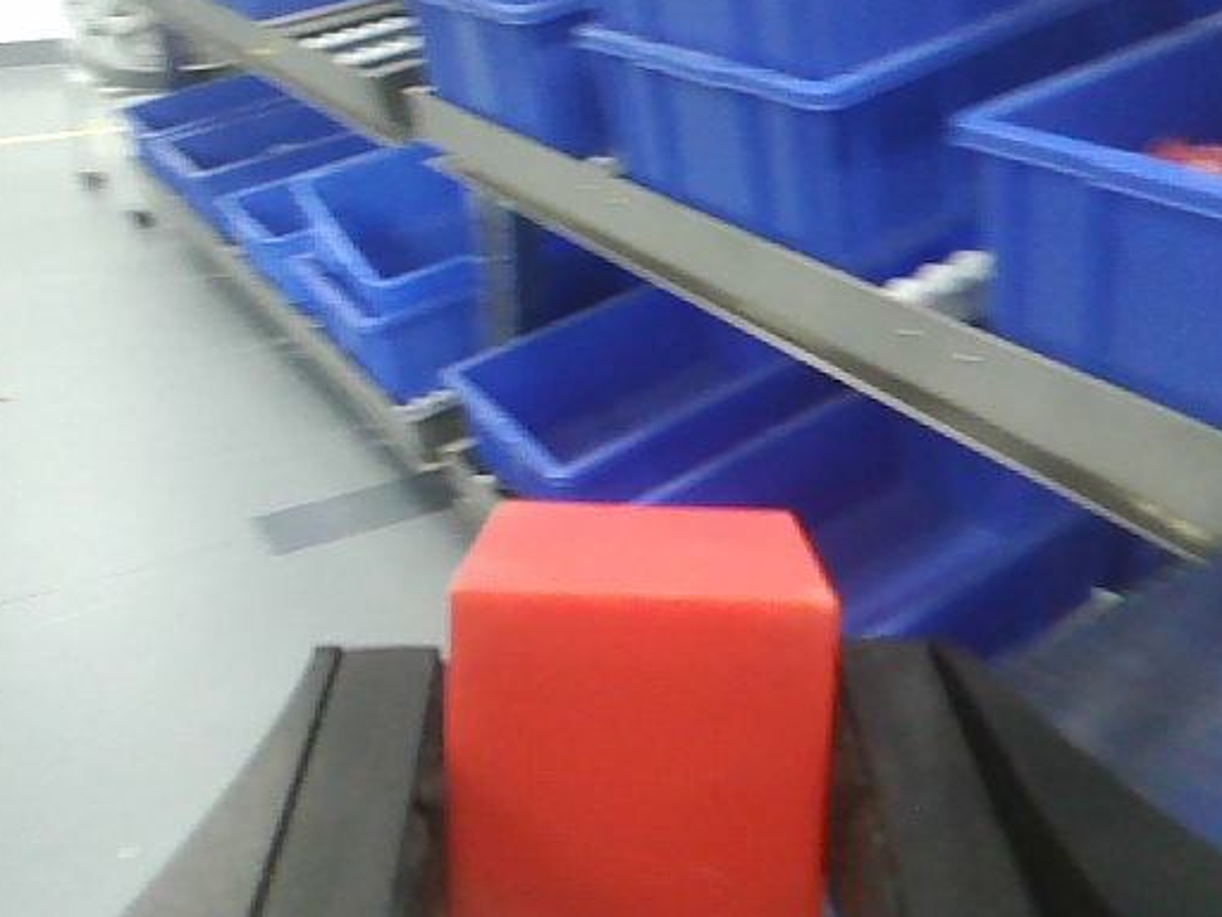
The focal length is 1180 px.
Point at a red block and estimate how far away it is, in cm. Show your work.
Position in the image: (640, 669)
Edges: (446, 718), (828, 736)
Size in the image = sqrt((828 - 446)^2 + (736 - 718)^2) = 382 px
Physical size ≈ 3.5 cm
Depth = focal length * physical size / size in the image = 1180 * 3.5 / 382 = 10.8 cm
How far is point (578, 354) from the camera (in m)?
1.768
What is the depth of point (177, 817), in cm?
147.6
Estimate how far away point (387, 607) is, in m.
1.866
